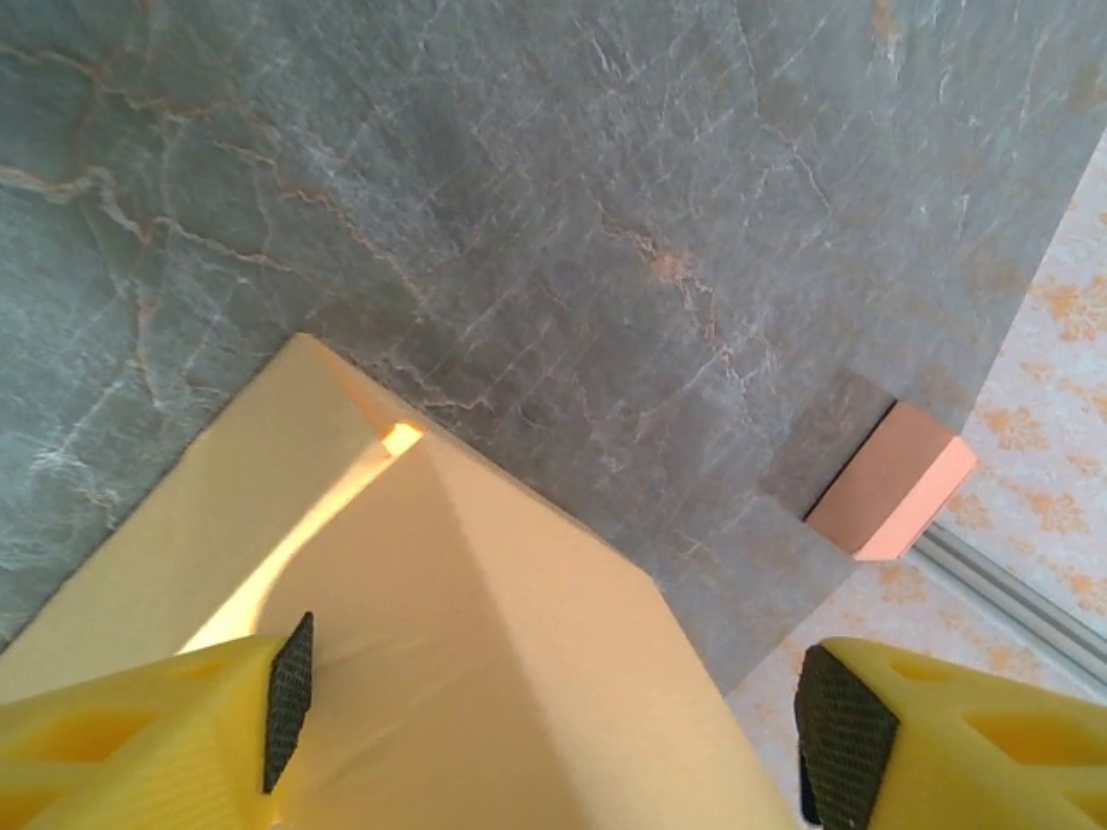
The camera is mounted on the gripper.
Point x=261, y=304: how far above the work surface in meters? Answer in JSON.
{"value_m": 0.000}
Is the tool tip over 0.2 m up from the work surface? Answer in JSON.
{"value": false}
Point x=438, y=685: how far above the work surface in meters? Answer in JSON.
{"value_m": 0.084}
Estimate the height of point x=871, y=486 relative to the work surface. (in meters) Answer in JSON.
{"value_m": 0.022}
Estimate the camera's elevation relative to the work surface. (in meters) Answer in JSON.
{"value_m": 0.126}
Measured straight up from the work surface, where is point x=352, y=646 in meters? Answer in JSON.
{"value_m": 0.070}
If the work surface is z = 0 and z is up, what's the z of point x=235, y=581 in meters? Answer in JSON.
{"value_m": 0.043}
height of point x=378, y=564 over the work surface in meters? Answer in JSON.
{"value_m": 0.061}
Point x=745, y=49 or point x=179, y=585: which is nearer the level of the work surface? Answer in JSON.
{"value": "point x=745, y=49"}
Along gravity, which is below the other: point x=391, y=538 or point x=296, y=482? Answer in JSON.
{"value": "point x=296, y=482"}
